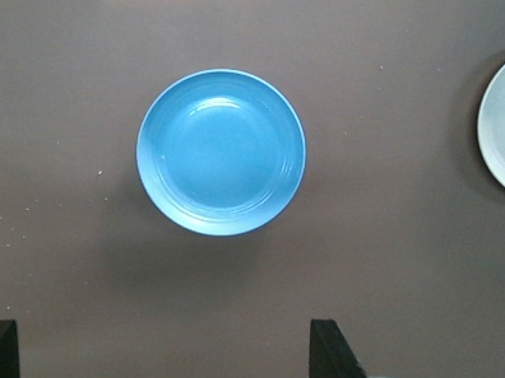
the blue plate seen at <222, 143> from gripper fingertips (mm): 442
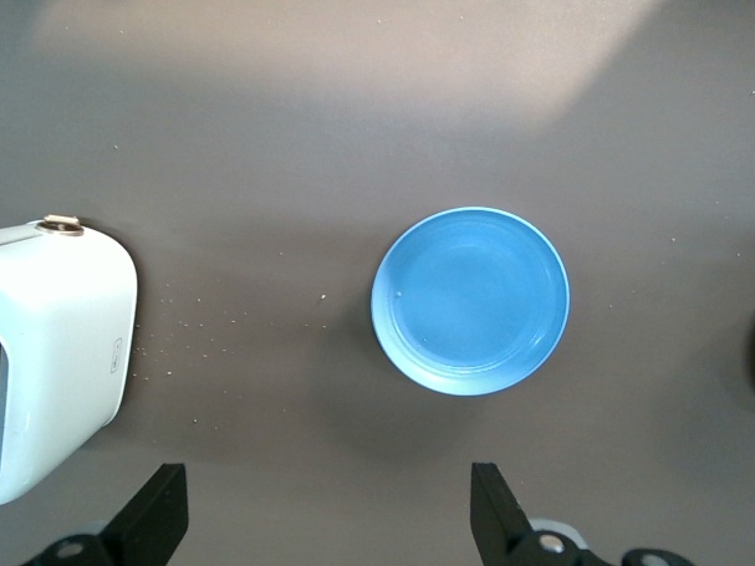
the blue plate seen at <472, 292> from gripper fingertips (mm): 367
